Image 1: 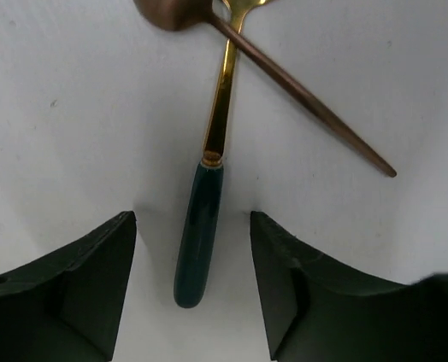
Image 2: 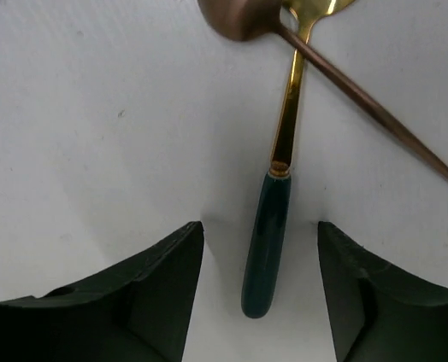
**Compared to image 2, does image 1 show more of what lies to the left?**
no

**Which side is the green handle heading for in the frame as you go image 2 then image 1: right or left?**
left

